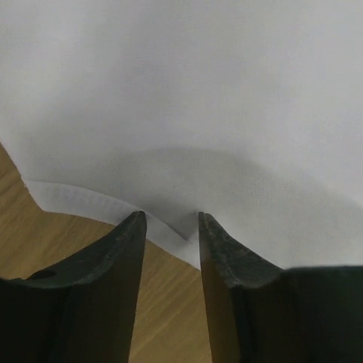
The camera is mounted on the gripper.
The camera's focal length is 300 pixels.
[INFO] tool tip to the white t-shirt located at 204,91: 6.3 cm.
